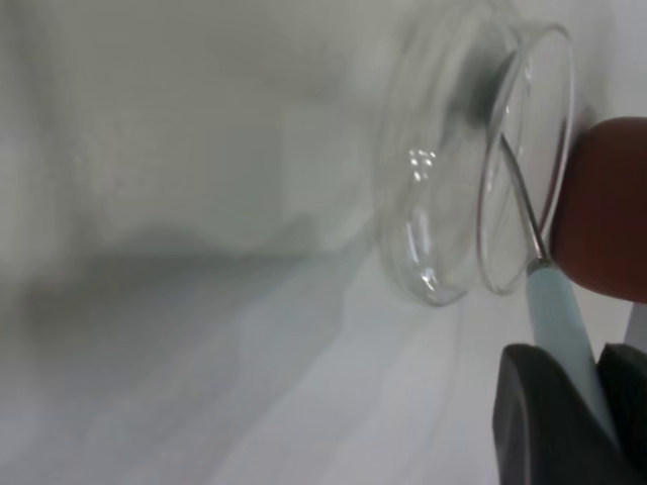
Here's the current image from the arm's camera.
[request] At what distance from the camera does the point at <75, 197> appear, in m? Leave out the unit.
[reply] 0.086
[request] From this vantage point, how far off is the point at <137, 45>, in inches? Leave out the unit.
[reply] 3.5
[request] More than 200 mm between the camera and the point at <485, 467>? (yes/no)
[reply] Yes.
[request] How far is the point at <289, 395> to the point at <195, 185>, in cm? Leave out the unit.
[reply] 6.2
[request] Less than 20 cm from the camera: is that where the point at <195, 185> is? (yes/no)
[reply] Yes.
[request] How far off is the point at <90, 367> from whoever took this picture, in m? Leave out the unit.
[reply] 0.096
